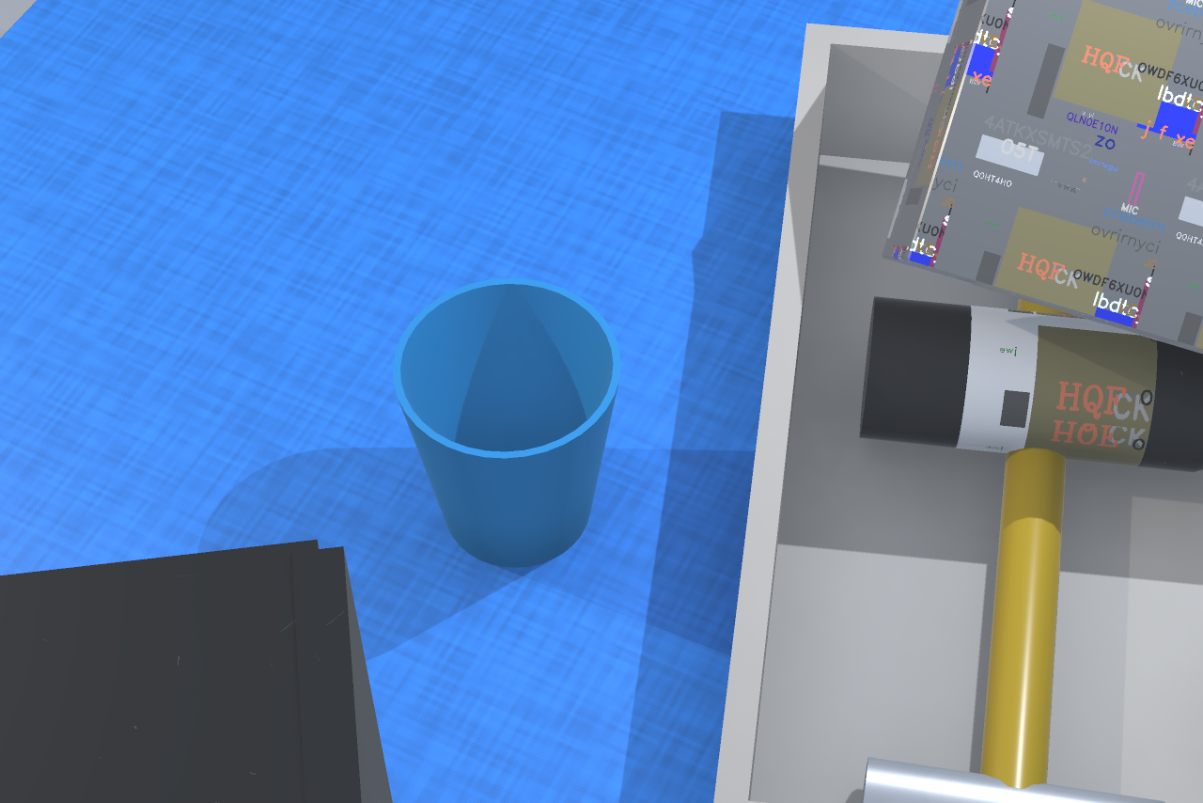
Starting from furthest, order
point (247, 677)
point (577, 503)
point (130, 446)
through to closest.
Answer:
1. point (130, 446)
2. point (577, 503)
3. point (247, 677)

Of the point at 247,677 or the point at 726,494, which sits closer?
the point at 247,677

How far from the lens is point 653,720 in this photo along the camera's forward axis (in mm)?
870

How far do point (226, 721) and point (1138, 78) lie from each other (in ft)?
1.463

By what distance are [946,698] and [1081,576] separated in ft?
0.269

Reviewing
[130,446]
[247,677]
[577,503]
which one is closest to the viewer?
[247,677]

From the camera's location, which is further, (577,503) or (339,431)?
(339,431)

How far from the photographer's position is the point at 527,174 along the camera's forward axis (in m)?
1.046

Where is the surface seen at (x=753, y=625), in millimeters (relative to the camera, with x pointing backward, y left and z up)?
(-808, -55, -82)

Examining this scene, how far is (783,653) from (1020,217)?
19.7 cm

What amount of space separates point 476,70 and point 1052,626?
0.411 m

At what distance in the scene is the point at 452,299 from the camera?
0.877m

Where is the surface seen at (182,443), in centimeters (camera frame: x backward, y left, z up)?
(-95.4, 18.0, -1.8)

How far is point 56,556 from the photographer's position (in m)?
0.920

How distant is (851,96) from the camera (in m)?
1.014

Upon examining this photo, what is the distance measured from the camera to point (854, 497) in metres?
0.929

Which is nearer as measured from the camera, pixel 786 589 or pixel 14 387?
pixel 786 589

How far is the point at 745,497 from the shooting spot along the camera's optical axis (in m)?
0.933

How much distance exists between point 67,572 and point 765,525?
322 millimetres

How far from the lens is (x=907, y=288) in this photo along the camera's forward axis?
3.272ft

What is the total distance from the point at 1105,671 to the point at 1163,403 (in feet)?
0.362

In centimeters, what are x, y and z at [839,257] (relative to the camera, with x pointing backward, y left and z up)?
(-100.9, -10.9, 6.6)

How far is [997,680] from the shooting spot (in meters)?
0.851
